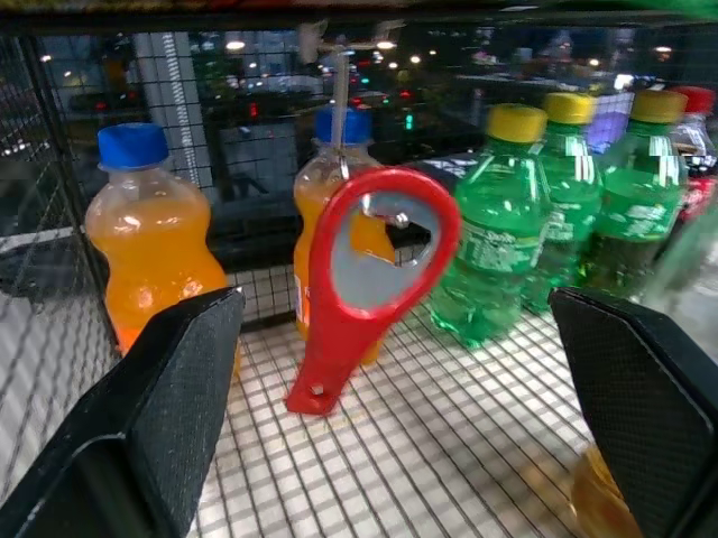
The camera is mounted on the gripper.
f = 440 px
Identify the one closer to the camera: pixel [258, 352] or pixel [257, 482].
Answer: That's pixel [257, 482].
Identify the one closer to the camera: pixel [180, 268] or pixel [698, 225].
Answer: That's pixel [698, 225].
Identify the one closer to the camera: pixel [522, 229] or pixel [110, 221].
Answer: That's pixel [110, 221].
